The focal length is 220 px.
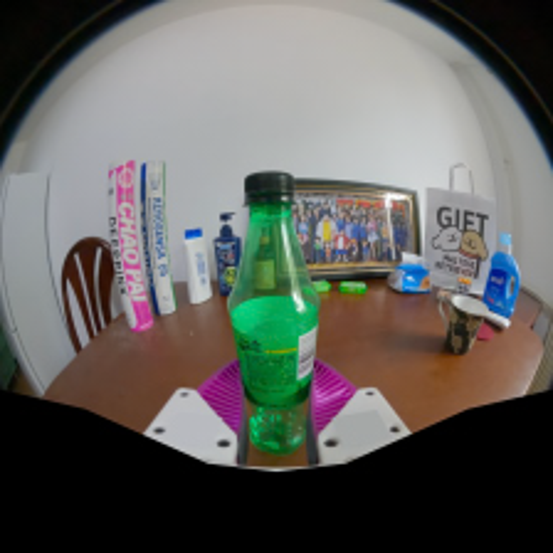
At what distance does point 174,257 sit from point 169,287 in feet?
0.949

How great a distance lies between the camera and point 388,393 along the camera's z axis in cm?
24.3

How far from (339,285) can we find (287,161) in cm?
47.2

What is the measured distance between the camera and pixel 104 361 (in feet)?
0.963

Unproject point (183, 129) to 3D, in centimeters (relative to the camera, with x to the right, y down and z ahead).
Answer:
(-35.5, -55.9, 62.4)

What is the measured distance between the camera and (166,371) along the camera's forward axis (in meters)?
0.303

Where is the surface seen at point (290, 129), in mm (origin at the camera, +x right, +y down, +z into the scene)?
(49, -540, 664)

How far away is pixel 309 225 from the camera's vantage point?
2.330 feet

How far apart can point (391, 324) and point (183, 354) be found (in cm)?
43.7

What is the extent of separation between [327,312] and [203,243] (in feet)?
1.240

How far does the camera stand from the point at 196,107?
1.969 feet

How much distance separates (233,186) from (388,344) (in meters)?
0.676

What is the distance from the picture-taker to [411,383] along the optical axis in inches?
9.83

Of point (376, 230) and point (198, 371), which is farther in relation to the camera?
point (376, 230)

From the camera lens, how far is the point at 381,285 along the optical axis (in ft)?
2.216

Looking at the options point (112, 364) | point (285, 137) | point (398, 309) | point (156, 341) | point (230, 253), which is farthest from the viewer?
point (285, 137)

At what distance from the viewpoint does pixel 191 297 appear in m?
0.580

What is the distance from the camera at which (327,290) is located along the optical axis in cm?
64.3

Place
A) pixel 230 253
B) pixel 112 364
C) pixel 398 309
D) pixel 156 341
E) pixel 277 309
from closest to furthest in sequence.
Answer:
pixel 277 309
pixel 112 364
pixel 156 341
pixel 398 309
pixel 230 253

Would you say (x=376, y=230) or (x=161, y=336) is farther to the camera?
(x=376, y=230)

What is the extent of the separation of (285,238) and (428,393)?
0.313 meters

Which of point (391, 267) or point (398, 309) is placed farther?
point (391, 267)

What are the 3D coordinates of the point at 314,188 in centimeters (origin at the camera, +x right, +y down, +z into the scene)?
(12.9, -29.7, 69.0)
